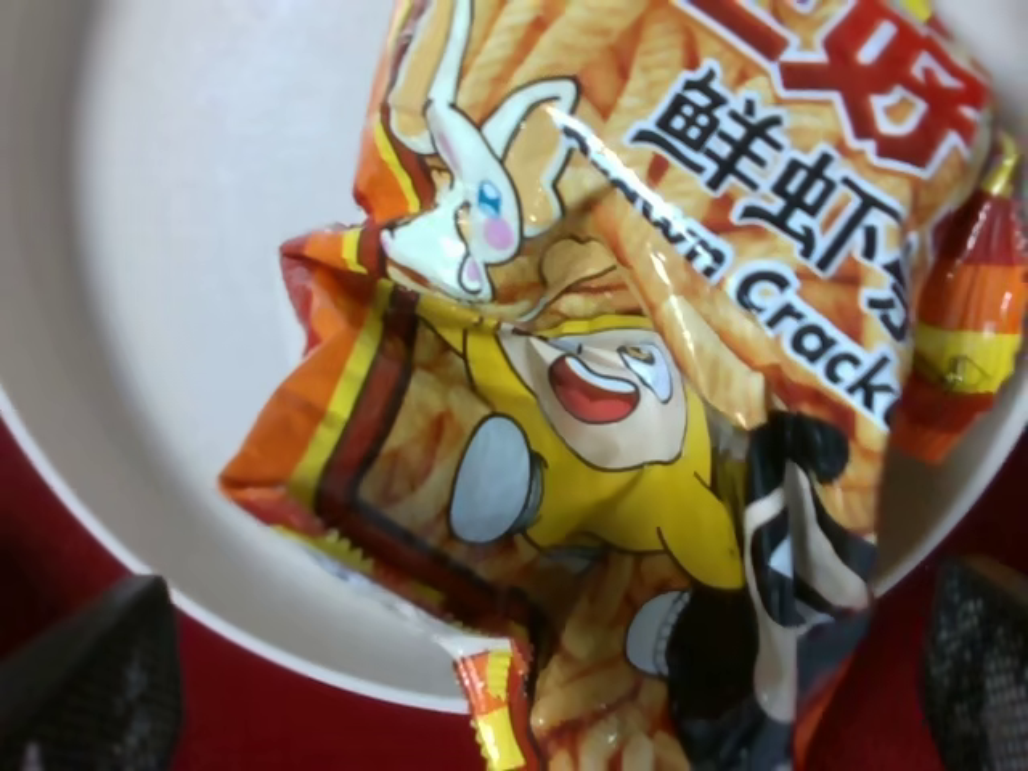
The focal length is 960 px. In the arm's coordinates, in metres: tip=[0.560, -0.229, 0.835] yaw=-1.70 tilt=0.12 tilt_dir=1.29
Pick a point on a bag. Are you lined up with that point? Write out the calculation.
Bag: at (643, 403)
Going straight down, the gripper lands at: (574, 447)
Offset right in the picture ≈ 0.013 m
Offset up in the picture ≈ 0.004 m
Picture right, in the arm's axes = (cos(yaw), sin(yaw)) = (cos(-1.70), sin(-1.70)) = (-0.129, -0.992)
Picture up, in the arm's axes = (-sin(yaw), cos(yaw)) = (0.992, -0.129)
Move = offset right × picture right + offset up × picture up = 0.013 × (-0.129, -0.992) + 0.004 × (0.992, -0.129) = (0.002, -0.013) m
Goal = tip + move = (0.560, -0.229) + (0.002, -0.013) = (0.562, -0.242) m
Distance to move = √(0.002² + (-0.013)²) = 0.013 m
Lined up (within 0.02 m)? 0.013 < 0.02, so yes
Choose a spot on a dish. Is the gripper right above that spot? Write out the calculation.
Dish: at (195, 241)
Going straight down, the gripper lands at: (574, 447)
Offset right in the picture ≈ -0.085 m
Offset up in the picture ≈ 0.026 m
Picture right, in the arm's axes = (cos(yaw), sin(yaw)) = (cos(-1.70), sin(-1.70)) = (-0.129, -0.992)
Picture up, in the arm's axes = (-sin(yaw), cos(yaw)) = (0.992, -0.129)
Move = offset right × picture right + offset up × picture up = -0.085 × (-0.129, -0.992) + 0.026 × (0.992, -0.129) = (0.037, 0.081) m
Goal = tip + move = (0.560, -0.229) + (0.037, 0.081) = (0.597, -0.148) m
Distance to move = √(0.037² + 0.081²) = 0.089 m
Lined up (within 0.02 m)? 0.089 ≥ 0.02, so no
